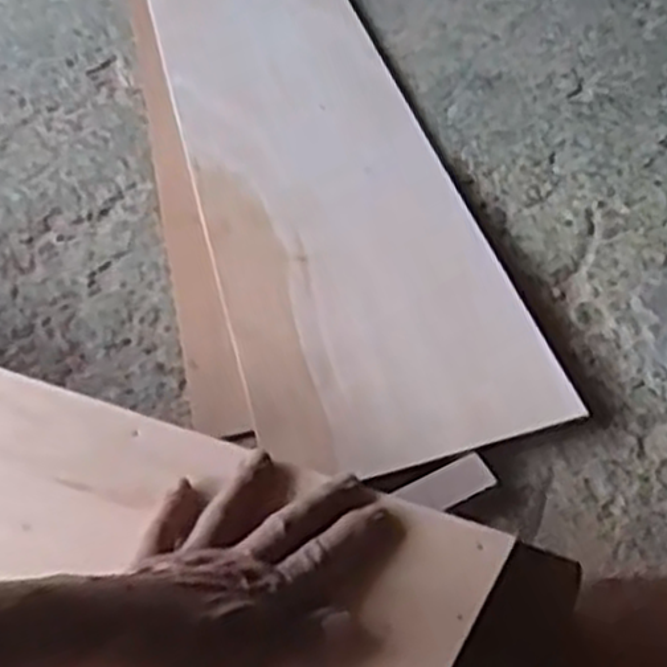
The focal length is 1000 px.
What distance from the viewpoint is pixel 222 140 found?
966mm

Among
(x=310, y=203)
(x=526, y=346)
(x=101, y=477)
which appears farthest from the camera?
(x=310, y=203)

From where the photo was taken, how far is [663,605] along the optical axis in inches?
21.21

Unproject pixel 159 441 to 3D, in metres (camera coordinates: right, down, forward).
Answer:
(-0.101, 0.063, 0.600)

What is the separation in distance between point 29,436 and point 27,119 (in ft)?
1.682

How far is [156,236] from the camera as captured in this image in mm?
890

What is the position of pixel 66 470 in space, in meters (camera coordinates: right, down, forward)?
(-0.151, 0.078, 0.589)

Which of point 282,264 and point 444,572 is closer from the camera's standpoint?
point 444,572

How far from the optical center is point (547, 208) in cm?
87.4

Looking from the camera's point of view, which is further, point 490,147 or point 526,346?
point 490,147

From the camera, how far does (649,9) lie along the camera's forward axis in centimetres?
110.6

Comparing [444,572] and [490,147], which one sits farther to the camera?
[490,147]

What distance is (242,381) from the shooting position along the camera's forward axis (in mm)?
747

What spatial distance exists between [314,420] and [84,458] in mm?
176

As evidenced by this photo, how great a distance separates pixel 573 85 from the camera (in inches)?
39.63

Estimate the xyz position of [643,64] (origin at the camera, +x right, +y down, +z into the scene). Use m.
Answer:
(0.330, -0.286, 1.024)

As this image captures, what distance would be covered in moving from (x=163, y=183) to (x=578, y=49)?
470 mm

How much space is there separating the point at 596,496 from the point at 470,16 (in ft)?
2.167

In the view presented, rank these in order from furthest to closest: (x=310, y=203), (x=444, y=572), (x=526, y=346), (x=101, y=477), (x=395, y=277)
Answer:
(x=310, y=203) > (x=395, y=277) > (x=526, y=346) > (x=101, y=477) > (x=444, y=572)

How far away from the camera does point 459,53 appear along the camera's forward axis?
1061mm

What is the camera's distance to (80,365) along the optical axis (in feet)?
2.624

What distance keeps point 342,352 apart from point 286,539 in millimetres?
241

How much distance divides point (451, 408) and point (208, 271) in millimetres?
272
